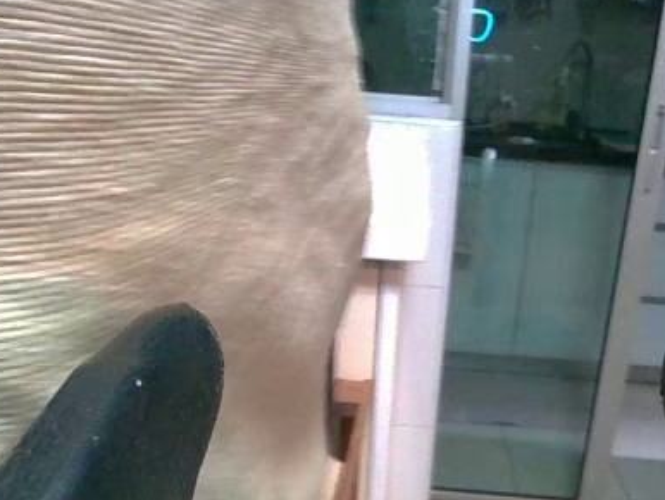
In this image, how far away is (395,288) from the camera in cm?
74.9

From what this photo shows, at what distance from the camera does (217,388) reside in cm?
10.5

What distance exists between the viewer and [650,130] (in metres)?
1.09

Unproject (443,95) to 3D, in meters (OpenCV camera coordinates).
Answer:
(0.171, -0.234, 1.074)

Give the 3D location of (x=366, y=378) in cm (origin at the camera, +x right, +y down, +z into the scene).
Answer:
(3.8, 14.3, 77.8)

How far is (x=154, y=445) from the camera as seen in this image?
0.253 ft

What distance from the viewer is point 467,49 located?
107.1cm

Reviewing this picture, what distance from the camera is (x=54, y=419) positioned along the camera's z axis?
69mm

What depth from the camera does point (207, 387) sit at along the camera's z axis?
0.322ft

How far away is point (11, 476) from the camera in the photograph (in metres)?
0.06

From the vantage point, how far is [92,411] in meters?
0.07
